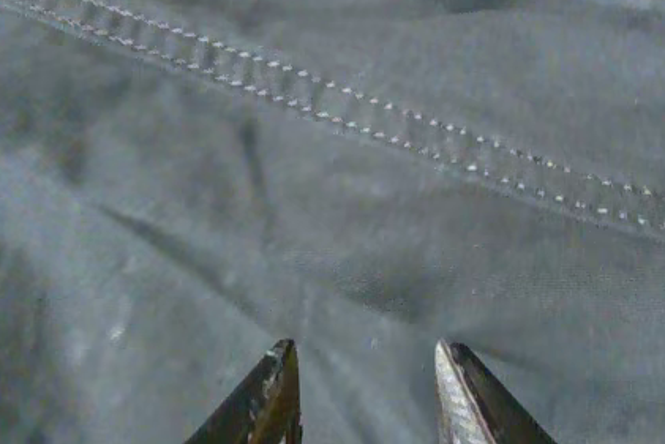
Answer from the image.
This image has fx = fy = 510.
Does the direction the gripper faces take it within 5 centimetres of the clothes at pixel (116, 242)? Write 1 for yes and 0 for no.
0
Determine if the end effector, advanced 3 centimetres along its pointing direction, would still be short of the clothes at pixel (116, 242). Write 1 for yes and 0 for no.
1
